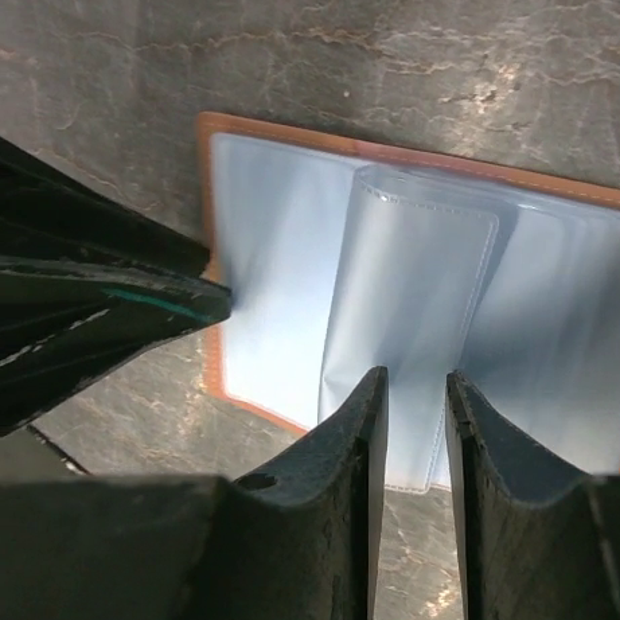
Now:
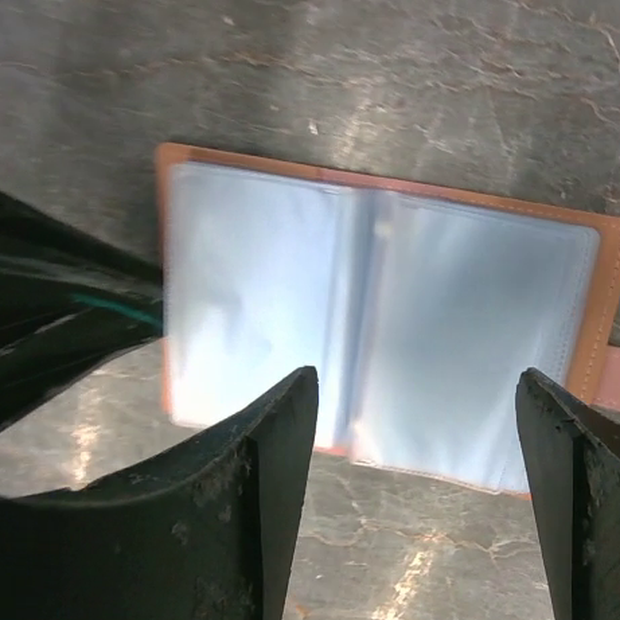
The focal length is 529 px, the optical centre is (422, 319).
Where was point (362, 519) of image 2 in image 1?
[406, 549]
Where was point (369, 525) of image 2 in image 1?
[413, 556]
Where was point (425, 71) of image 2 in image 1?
[526, 58]
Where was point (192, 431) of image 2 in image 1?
[248, 424]
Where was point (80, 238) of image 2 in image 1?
[135, 229]
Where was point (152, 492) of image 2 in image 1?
on the gripper
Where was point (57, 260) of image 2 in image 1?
[98, 258]
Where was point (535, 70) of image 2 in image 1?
out of view
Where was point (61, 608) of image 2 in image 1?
on the gripper
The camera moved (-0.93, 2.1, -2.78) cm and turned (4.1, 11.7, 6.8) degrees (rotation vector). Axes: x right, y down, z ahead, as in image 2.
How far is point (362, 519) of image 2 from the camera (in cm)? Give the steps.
Match in image 1: (406, 549)
Lens distortion: small
Without the rotation = (406, 549) rotated by (-4.1, -11.7, -6.8) degrees = (325, 608)
Shift in y = 608 - 519 = 89 px
Pixels from centre = 608 - 319 = 289 px
Depth = (focal length * move down - pixels from centre * move ahead) / shift = (529 * 2.1 - 289 * (-2.78)) / 89 = (1110.9 - (-803.42)) / 89 = 1914.32 / 89 = 21.5 cm
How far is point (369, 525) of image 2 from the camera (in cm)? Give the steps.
Match in image 1: (413, 556)
Lens distortion: small
Without the rotation = (413, 556) rotated by (-4.1, -11.7, -6.8) degrees = (333, 614)
Shift in y = 614 - 525 = 89 px
Pixels from centre = 614 - 319 = 295 px
Depth = (focal length * move down - pixels from centre * move ahead) / shift = (529 * 2.1 - 295 * (-2.78)) / 89 = (1110.9 - (-820.1)) / 89 = 1931 / 89 = 21.7 cm
